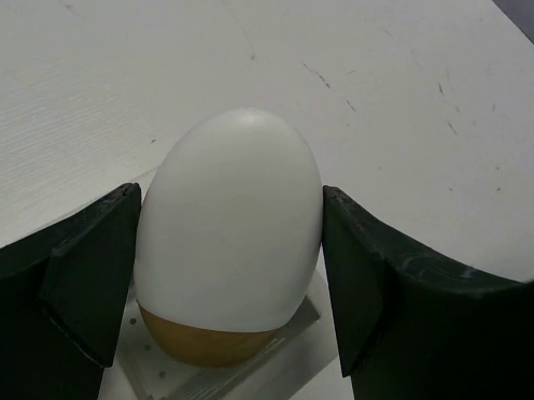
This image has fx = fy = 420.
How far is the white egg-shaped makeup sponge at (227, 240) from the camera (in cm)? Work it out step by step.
Actual size ≈ 7.1 cm
Edge pixels: (216, 330), (245, 109)
Size in the image = √((245 - 216)² + (330 - 109)²) = 223 px
Distance = focal length × actual size / size in the image = 420 × 7.1 / 223 = 13.4 cm
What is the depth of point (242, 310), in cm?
13.1
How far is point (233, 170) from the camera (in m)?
0.129
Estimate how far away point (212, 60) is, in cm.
37.3
